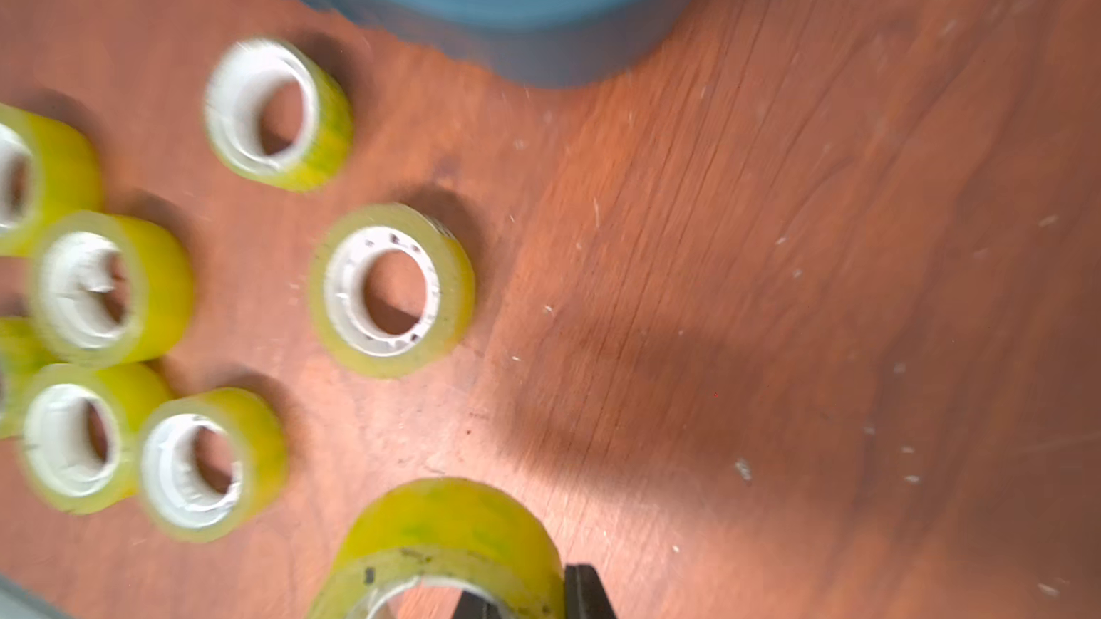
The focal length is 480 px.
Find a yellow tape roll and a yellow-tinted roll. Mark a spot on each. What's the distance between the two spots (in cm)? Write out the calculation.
Yellow tape roll: at (261, 63), depth ≈ 14.6 cm
Yellow-tinted roll: at (99, 340), depth ≈ 15.9 cm
Gap in the image plane ≈ 10.0 cm
Depth gap = 15.9 − 14.6 = 1.3 cm
Distance = √(gap in the image plane² + depth gap²) = √(10.0² + 1.3²) = 10.1 cm
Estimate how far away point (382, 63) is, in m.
0.151
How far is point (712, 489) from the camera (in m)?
0.149
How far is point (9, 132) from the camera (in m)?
0.156
